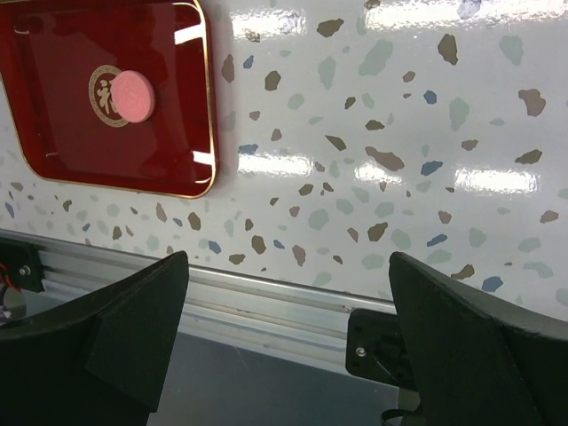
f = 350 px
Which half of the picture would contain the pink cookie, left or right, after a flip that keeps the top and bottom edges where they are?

right

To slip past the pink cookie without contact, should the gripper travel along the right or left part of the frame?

right

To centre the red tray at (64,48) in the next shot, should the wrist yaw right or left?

left

